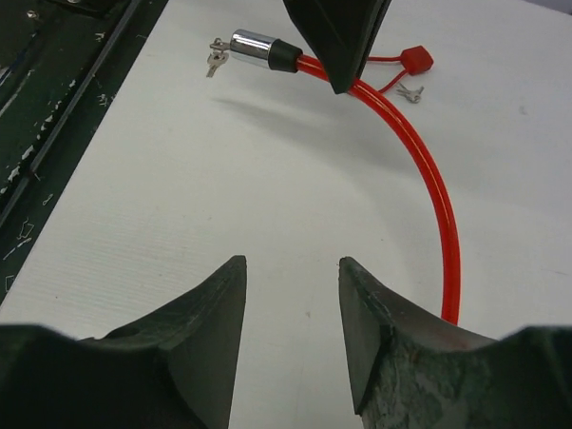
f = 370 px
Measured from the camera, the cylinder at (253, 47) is 30.5 cm away.
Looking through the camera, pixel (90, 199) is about 33.6 cm away.
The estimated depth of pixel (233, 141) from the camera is 39.2 cm.
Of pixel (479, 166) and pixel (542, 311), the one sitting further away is pixel (479, 166).
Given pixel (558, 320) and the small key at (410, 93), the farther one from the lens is the small key at (410, 93).
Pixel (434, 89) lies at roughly 48.8 cm from the camera.
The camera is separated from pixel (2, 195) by 32.2 cm.
